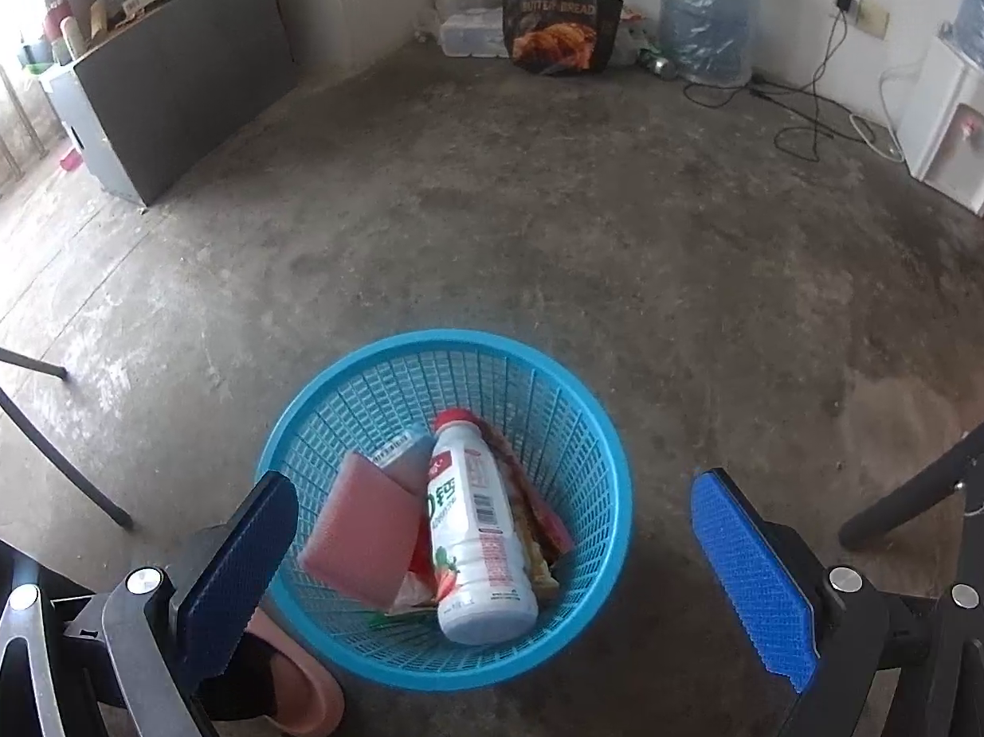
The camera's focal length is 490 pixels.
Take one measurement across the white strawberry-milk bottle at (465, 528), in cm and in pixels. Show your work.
Actual span: about 5.5 cm
Edge pixels: (431, 538), (512, 516)
Apparent span = sqrt((512 - 431)^2 + (538 - 516)^2) = 84 px
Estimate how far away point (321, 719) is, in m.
0.328
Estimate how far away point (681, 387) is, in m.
0.549
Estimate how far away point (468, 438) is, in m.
0.369
